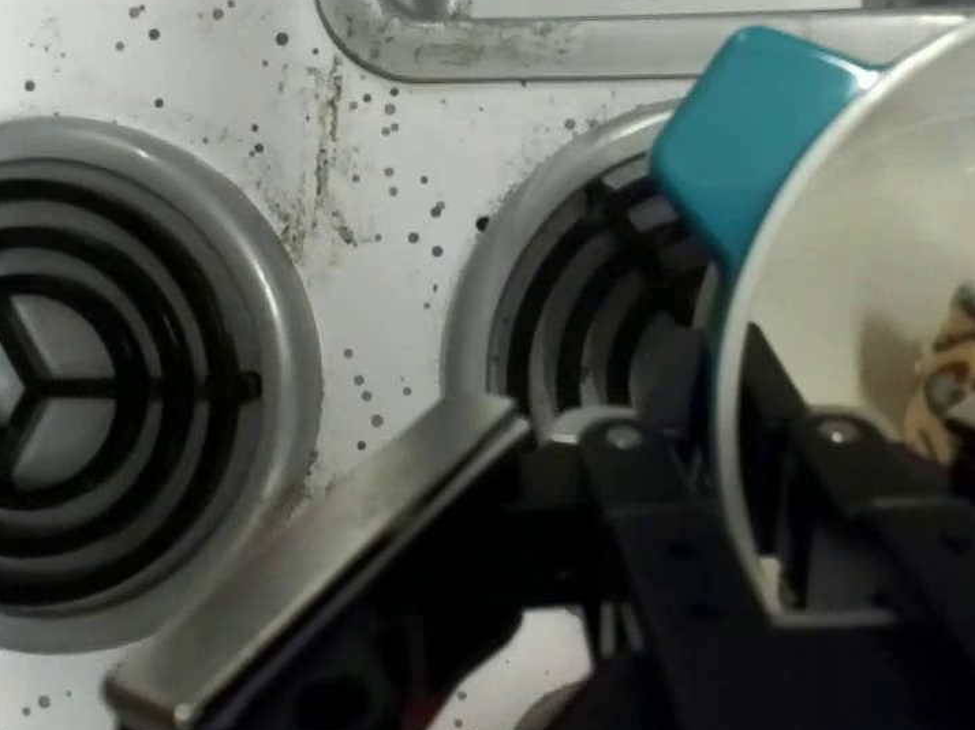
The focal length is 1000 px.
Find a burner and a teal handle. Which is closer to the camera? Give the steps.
Burner: at (60, 349), depth ≈ 26.7 cm
Teal handle: at (777, 83), depth ≈ 15.7 cm
Depths: 15.7 < 26.7
Closer to the camera: teal handle
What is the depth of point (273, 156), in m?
0.278
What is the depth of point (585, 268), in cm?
24.7
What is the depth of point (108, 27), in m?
0.281
